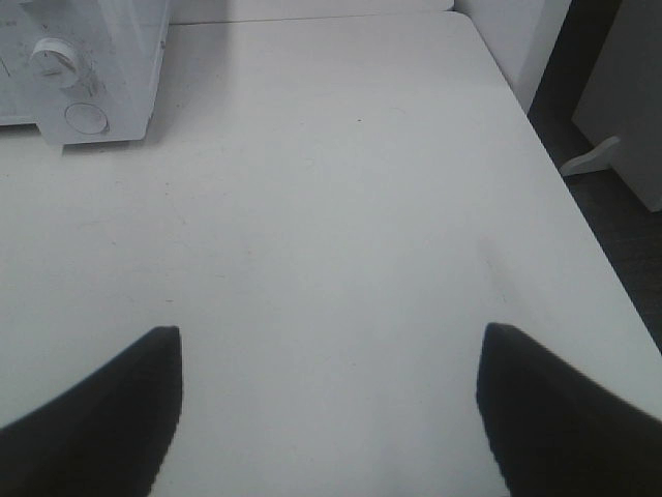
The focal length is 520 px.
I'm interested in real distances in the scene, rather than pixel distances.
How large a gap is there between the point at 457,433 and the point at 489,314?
3.91 inches

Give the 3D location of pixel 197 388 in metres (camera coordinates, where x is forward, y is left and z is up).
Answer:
(0.366, 0.094, -0.112)

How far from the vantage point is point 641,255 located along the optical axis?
1254 mm

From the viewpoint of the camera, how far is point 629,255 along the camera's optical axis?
125.3 cm

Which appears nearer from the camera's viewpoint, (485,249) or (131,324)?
(131,324)

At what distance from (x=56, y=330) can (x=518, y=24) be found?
0.541 meters

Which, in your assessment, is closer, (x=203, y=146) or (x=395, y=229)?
(x=395, y=229)

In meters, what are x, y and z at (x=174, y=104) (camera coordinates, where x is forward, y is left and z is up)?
(0.570, 0.172, 0.137)

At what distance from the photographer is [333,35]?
0.663 m

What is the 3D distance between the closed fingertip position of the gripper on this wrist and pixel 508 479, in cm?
4.3

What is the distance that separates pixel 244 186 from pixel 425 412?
260 mm

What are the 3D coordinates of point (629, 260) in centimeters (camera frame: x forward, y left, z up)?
(124.4, -71.0, -7.5)

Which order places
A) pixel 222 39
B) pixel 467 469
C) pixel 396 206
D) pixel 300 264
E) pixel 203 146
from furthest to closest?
pixel 222 39 > pixel 203 146 > pixel 396 206 > pixel 300 264 > pixel 467 469

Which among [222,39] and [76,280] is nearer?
[76,280]

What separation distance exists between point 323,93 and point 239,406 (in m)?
0.361

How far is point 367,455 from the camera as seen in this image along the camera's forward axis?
0.338 m

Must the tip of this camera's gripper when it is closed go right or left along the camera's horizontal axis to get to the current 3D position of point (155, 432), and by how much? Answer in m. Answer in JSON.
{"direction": "left", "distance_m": 0.035}

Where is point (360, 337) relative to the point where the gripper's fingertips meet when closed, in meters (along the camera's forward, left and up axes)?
(0.271, -0.022, -0.051)

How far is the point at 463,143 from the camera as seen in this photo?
1.755 feet

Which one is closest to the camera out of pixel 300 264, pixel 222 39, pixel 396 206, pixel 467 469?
pixel 467 469

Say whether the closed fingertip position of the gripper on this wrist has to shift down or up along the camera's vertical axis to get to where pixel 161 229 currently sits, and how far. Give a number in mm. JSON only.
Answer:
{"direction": "up", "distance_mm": 31}

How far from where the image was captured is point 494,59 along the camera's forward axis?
633 mm

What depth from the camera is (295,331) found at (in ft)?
1.293

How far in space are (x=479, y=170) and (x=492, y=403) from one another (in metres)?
0.423

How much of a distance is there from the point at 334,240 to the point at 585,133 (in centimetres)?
128.8

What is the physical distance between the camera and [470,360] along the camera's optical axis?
38.1 cm

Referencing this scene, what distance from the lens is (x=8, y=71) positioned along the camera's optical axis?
0.436 m
